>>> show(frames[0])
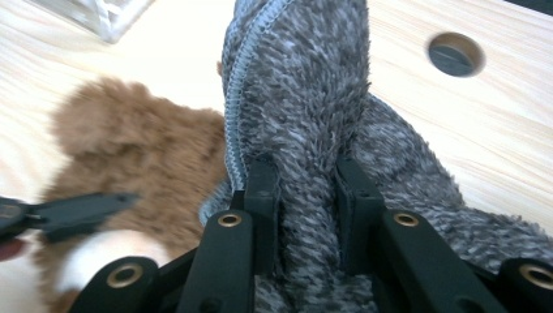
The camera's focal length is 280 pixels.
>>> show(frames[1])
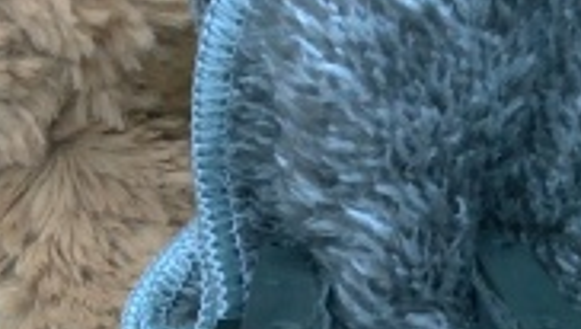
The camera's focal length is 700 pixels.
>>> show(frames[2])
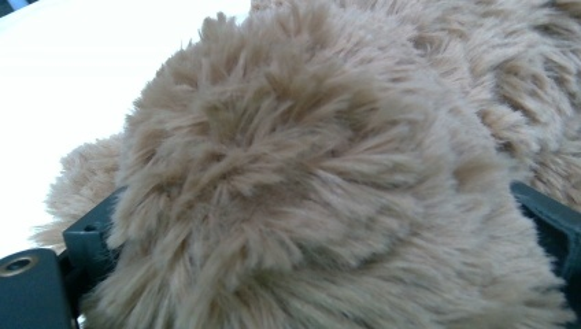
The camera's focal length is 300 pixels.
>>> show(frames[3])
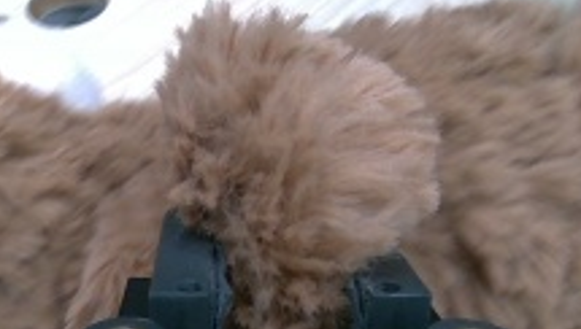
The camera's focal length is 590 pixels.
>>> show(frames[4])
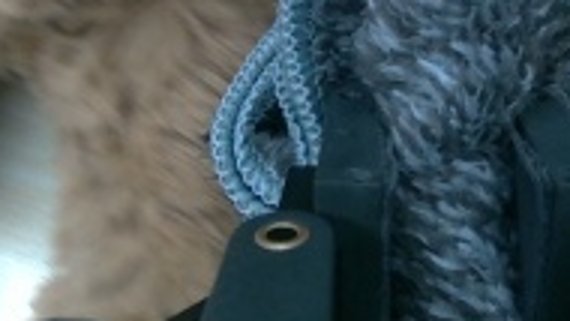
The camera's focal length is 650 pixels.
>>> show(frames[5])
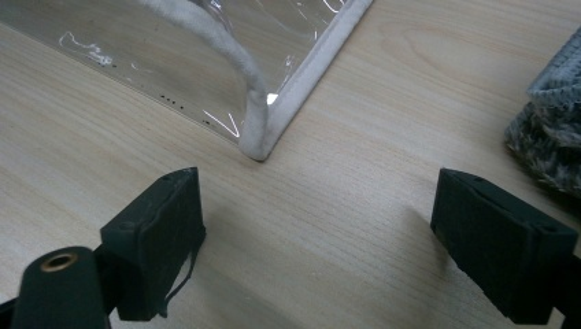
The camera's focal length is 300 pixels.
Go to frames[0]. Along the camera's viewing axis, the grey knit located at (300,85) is 0.084 m out.
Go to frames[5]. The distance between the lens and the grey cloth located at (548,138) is 0.099 m.
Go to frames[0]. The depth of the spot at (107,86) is 0.126 m.
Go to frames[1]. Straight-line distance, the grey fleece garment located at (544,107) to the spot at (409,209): 0.023 m.
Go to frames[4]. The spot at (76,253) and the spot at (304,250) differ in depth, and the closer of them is the spot at (304,250).
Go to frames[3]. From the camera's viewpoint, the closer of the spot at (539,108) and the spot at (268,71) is the spot at (268,71).
